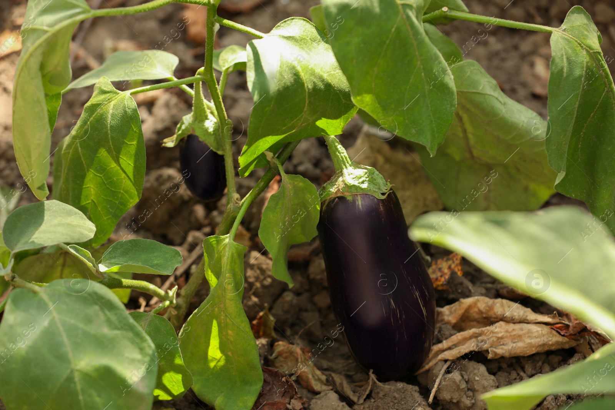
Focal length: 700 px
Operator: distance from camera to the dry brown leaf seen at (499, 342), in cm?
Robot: 58.7
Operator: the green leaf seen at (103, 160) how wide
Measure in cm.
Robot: 7.2
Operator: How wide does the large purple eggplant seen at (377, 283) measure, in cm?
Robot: 7.9
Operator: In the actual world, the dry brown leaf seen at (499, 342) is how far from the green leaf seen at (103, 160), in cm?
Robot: 36.1
